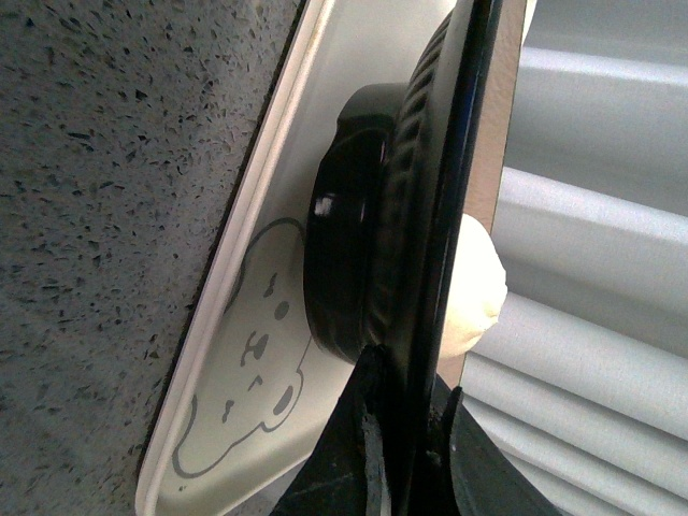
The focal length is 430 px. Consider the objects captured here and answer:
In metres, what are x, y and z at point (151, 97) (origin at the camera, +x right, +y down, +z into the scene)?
(-0.047, -0.041, 0.104)

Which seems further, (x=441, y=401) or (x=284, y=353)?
(x=284, y=353)

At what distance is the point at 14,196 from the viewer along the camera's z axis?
0.084 meters

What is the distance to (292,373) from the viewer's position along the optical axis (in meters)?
0.221

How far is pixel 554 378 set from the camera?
0.340 meters

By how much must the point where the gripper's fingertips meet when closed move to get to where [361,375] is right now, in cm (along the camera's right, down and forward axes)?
(-0.5, 0.0, -1.7)

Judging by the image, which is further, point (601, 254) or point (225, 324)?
point (601, 254)

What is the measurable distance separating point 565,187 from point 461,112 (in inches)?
13.39

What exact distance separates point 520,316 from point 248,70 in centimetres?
31.1

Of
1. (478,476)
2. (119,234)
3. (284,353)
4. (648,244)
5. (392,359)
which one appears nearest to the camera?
(478,476)

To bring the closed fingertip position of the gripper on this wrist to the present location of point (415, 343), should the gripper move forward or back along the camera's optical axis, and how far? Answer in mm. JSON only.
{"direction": "back", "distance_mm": 28}

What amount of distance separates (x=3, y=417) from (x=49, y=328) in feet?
0.071

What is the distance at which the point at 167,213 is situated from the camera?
11.9 centimetres

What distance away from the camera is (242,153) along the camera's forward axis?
13.7 cm

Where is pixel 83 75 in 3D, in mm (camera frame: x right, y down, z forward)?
(-54, -39, 88)

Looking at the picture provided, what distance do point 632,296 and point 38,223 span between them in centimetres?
39.9

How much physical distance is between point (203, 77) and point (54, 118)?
0.138ft

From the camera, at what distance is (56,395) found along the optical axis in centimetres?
10.7

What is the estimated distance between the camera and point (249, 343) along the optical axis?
172 mm

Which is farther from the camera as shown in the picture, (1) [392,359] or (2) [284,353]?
(2) [284,353]

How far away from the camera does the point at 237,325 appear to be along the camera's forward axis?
0.159 meters

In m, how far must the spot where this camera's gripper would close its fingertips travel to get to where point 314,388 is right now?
0.165

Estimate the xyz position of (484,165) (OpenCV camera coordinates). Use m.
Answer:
(0.081, -0.057, 0.247)

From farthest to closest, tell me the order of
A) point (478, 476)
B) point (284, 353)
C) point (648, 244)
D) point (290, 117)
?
point (648, 244) → point (284, 353) → point (290, 117) → point (478, 476)

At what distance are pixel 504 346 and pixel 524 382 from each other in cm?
3.2

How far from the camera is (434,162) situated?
0.071 meters

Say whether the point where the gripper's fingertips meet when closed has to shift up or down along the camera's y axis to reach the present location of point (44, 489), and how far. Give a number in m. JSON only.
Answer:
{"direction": "down", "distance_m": 0.038}
